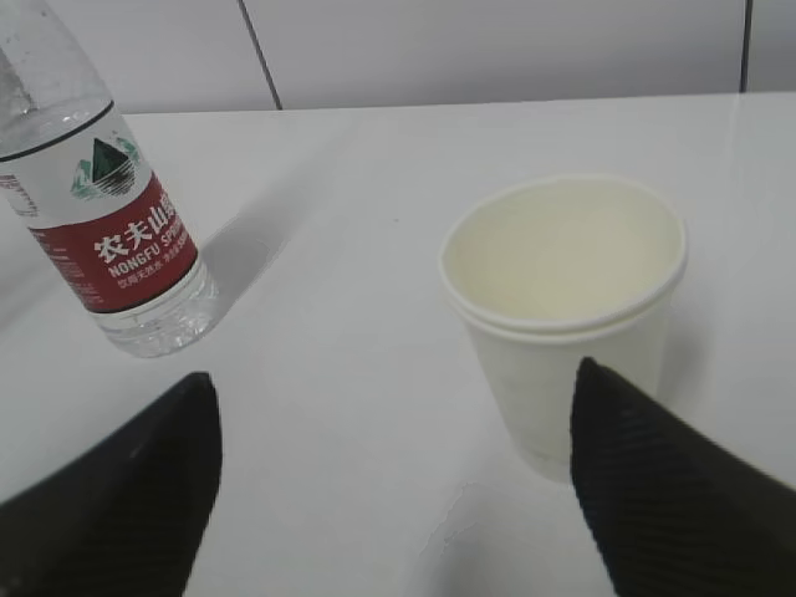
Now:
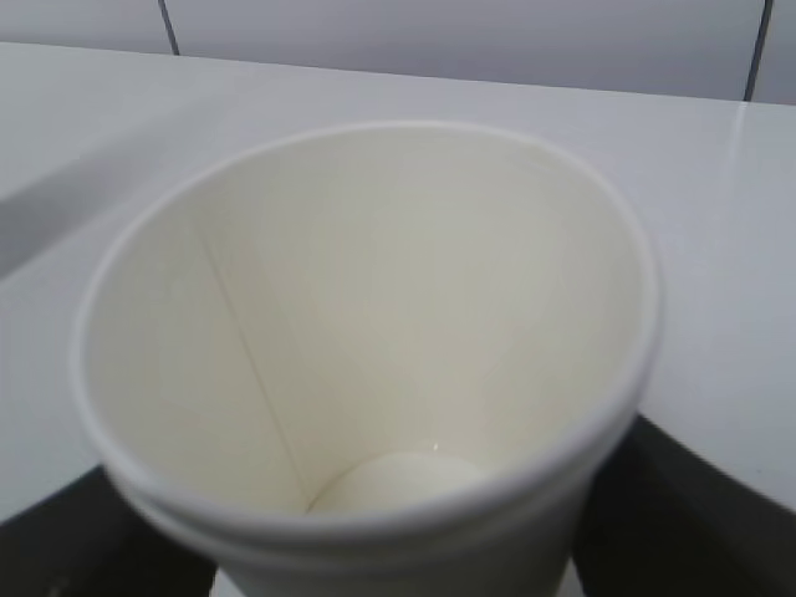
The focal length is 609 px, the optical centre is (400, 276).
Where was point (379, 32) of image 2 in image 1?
[445, 71]
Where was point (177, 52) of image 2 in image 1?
[280, 107]
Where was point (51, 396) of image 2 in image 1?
[319, 350]
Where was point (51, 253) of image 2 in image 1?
[268, 269]
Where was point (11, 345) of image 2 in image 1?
[276, 327]
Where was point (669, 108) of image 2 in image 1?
[682, 105]
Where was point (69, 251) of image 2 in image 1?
[280, 267]
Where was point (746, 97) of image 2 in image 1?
[742, 87]
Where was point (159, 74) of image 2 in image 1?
[275, 126]
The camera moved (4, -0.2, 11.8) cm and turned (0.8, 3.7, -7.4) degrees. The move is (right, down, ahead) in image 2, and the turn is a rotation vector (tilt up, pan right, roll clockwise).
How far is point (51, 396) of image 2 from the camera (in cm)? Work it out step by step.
In image 1: (319, 350)
Lens distortion: small
Without the rotation = (319, 350) rotated by (-0.8, -3.7, 7.4) degrees = (269, 346)
Disparity in x = 269 - 51 = 218 px
Pixels from centre = 269 - 400 = -131 px
Depth = (focal length * move right - pixels from centre * move ahead) / disparity = (609 * 4 - (-131) * 11.8) / 218 = (2436 - (-1545.8)) / 218 = 3981.8 / 218 = 18.3 cm
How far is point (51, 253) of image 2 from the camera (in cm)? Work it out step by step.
In image 1: (268, 269)
Lens distortion: small
Without the rotation = (268, 269) rotated by (-0.8, -3.7, 7.4) degrees = (228, 258)
Disparity in x = 228 - 51 = 177 px
Pixels from centre = 228 - 400 = -172 px
Depth = (focal length * move right - pixels from centre * move ahead) / disparity = (609 * 4 - (-172) * 11.8) / 177 = (2436 - (-2029.6)) / 177 = 4465.6 / 177 = 25.2 cm
